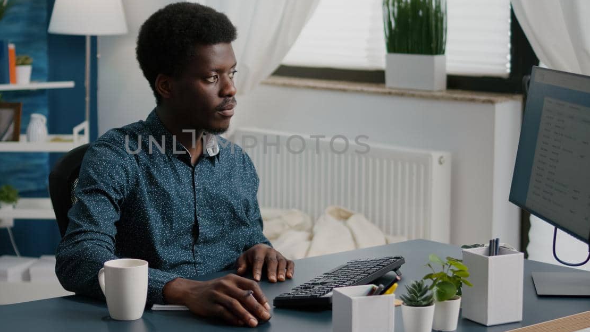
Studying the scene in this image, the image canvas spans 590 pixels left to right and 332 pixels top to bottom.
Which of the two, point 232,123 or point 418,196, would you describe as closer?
point 418,196

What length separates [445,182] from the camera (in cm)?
372

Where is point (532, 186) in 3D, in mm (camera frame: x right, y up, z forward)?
(520, -45, 2093)

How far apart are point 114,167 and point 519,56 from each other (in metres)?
2.08

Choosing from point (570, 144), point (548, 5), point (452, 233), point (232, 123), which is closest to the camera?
point (570, 144)

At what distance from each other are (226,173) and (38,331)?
753 mm

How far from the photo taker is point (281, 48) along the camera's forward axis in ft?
13.6

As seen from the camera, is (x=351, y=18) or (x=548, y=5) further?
(x=351, y=18)

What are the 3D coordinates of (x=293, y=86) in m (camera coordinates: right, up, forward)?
(-0.01, 0.37, 4.34)

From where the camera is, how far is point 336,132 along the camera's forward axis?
13.7ft

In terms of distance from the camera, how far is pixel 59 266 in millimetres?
1933

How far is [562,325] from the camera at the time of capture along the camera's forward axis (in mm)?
1831

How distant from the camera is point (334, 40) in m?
4.42

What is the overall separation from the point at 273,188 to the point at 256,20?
0.78 m

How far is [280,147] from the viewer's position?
429 cm

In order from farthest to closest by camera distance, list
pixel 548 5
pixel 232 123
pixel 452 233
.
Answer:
1. pixel 232 123
2. pixel 452 233
3. pixel 548 5

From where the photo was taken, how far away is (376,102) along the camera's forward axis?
4.00m

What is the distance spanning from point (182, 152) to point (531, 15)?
1.56 metres

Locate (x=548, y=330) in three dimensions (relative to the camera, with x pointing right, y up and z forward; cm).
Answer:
(48, -31, 180)

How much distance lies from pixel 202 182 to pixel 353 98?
1.95 m

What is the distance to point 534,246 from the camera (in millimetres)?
3672

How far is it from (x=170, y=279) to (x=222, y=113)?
46 centimetres

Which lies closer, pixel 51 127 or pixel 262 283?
pixel 262 283
